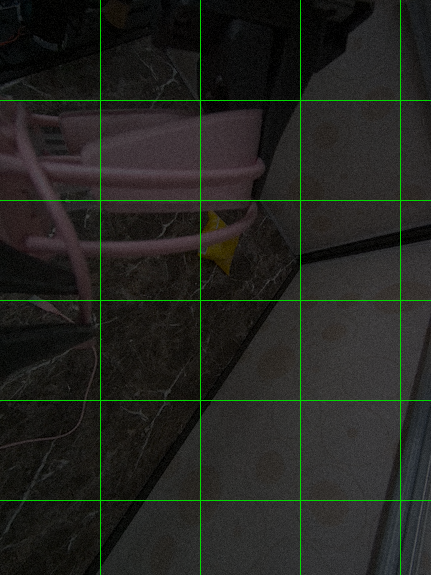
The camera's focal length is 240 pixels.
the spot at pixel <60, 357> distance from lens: 17.4in.
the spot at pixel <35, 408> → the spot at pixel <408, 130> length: 35.3in.
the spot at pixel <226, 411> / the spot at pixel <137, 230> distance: 19.0in.
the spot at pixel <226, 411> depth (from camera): 23.3in.
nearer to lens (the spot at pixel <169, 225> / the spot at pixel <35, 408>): The spot at pixel <35, 408>.
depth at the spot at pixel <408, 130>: 21.9in.
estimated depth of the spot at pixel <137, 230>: 21.9in.
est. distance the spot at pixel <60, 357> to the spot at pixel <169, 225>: 14.3in.
